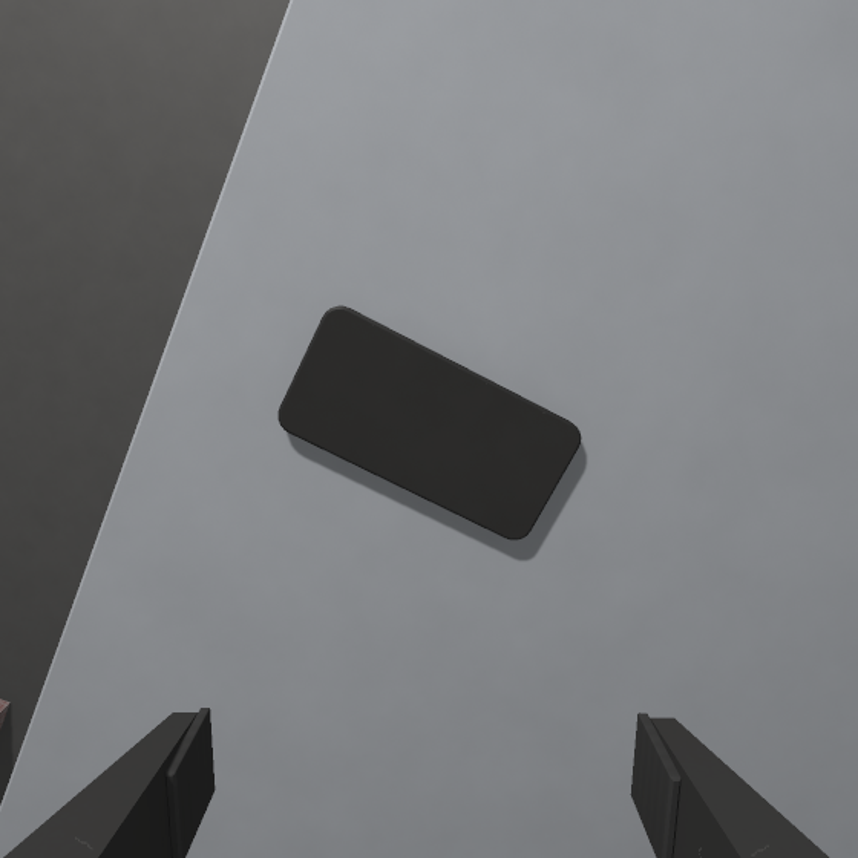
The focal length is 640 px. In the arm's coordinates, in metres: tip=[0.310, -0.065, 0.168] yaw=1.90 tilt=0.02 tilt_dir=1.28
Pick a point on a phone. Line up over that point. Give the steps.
Phone: at (428, 423)
Going straight down, the gripper lands at: (420, 428)
Offset right in the image ≈ 0.004 m
Offset up in the image ≈ 0.003 m
Image right, in the arm's axes = (cos(yaw), sin(yaw)) = (cos(1.90), sin(1.90)) = (-0.323, 0.946)
Image up, in the arm's axes = (-sin(yaw), cos(yaw)) = (-0.946, -0.323)
Move = offset right × image right + offset up × image up = 0.004 × (-0.323, 0.946) + 0.003 × (-0.946, -0.323) = (-0.004, 0.003) m
New position = tip + move = (0.310, -0.065) + (-0.004, 0.003) = (0.306, -0.062) m
Length of the move = √((-0.004)² + 0.003²) = 0.005 m
Lined up before the move (within 0.02 m)? 0.005 < 0.02, so yes
